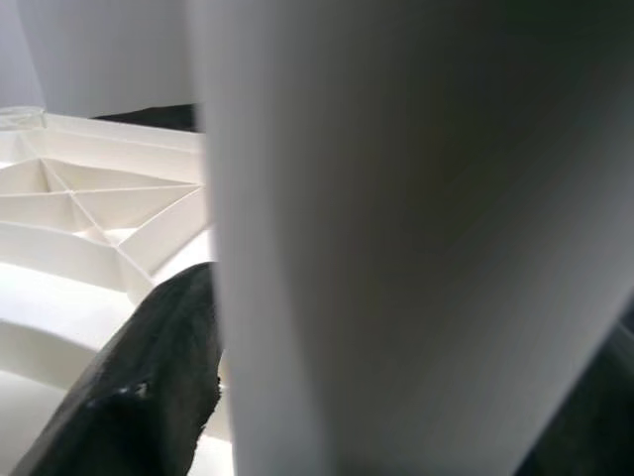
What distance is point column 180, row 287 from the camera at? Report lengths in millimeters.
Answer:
73
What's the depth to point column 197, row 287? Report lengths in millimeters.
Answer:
73
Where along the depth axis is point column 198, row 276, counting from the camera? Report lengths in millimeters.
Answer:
76
